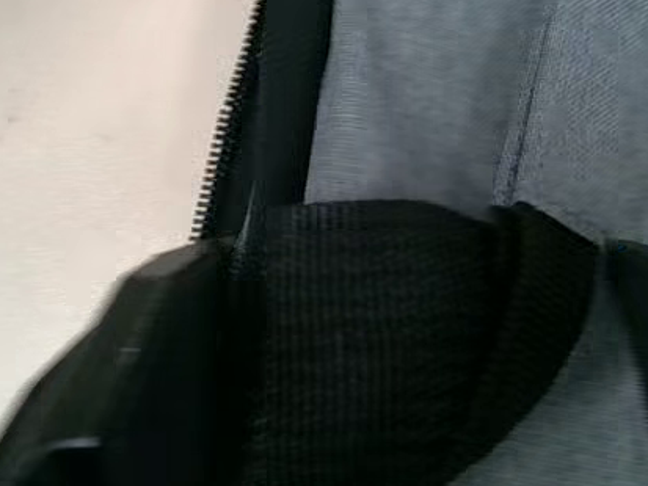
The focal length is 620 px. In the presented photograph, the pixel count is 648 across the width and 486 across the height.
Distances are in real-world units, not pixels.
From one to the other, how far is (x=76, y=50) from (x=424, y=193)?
0.246 ft

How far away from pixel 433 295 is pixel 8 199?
0.084 metres

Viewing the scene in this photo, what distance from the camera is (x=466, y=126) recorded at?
0.106 m

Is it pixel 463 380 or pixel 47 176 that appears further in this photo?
pixel 47 176

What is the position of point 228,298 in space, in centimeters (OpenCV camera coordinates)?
(-1.4, 0.8, 9.1)

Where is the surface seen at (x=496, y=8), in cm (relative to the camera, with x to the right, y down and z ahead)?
(3.2, -4.3, 10.8)

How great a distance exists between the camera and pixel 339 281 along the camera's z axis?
8.9 cm

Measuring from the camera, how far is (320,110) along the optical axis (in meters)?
0.104

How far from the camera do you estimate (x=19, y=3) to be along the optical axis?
0.124 meters

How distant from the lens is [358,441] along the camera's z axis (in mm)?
87

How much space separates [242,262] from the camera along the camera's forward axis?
9.4cm

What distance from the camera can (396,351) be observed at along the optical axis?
0.281 feet

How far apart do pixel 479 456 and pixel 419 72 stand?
0.064 metres

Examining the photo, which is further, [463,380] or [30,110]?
[30,110]

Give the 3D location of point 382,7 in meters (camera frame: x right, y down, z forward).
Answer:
(0.010, -0.042, 0.106)

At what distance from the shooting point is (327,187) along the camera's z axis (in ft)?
0.336

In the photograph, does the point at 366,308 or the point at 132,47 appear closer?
the point at 366,308

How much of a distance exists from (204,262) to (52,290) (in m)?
0.045

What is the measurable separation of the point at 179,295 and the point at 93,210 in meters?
0.050

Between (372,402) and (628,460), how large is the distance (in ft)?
0.143

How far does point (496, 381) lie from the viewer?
88 millimetres
